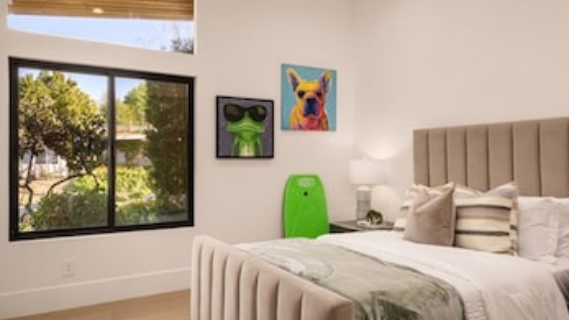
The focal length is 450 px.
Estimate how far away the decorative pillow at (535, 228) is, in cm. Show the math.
Edge pixels: (538, 197), (537, 260)
Real span ≈ 39.2 cm
Span in the image = √((538 − 537)² + (260 − 197)²) = 63 px
Depth = focal length × real span / span in the image = 450 × 39.2 / 63 = 280.0 cm
